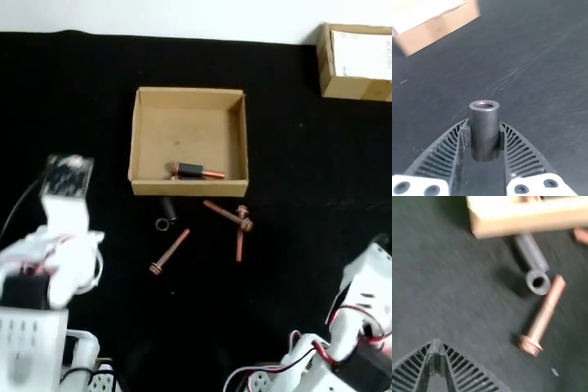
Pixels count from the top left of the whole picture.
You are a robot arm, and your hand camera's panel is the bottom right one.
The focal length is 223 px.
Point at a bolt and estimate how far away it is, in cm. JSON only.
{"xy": [543, 316], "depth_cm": 19.4}
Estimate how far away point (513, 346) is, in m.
0.201
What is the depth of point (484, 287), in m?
0.205
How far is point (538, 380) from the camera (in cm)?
19.9
